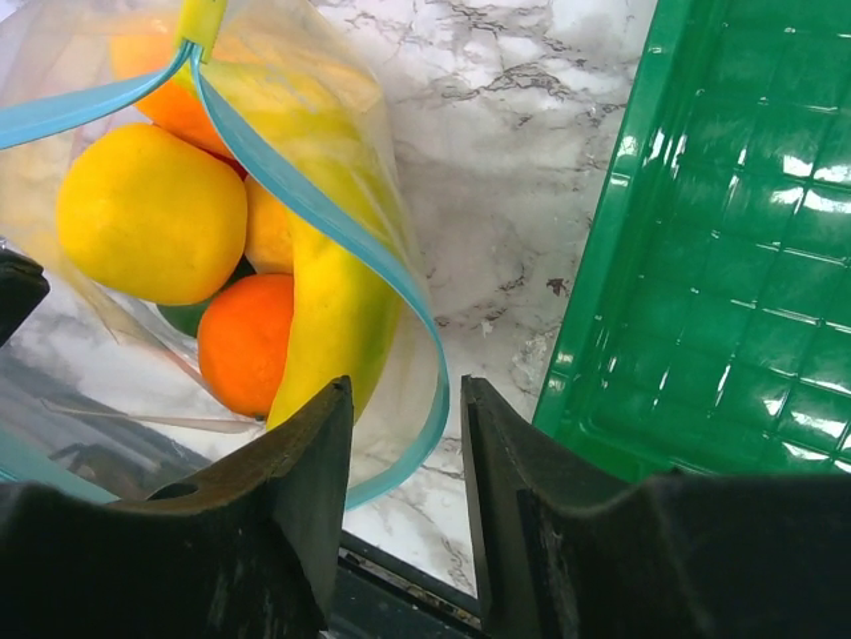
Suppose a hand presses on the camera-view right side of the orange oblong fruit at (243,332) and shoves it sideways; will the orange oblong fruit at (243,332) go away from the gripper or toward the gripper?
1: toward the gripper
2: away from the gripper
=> 2: away from the gripper
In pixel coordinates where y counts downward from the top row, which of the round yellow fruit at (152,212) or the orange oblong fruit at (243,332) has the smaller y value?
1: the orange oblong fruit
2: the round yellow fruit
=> 2: the round yellow fruit
